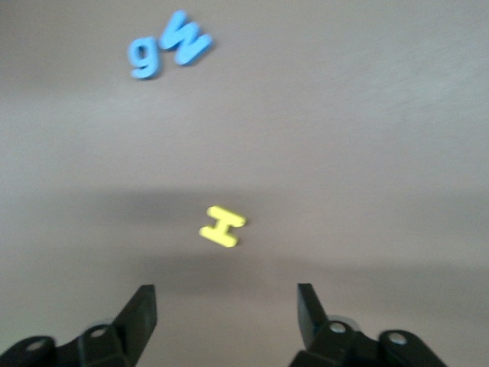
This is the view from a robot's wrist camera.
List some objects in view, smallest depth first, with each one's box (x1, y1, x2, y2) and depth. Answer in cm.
- blue letter W: [159, 10, 212, 65]; 24.3 cm
- yellow letter H: [199, 206, 246, 248]; 26.0 cm

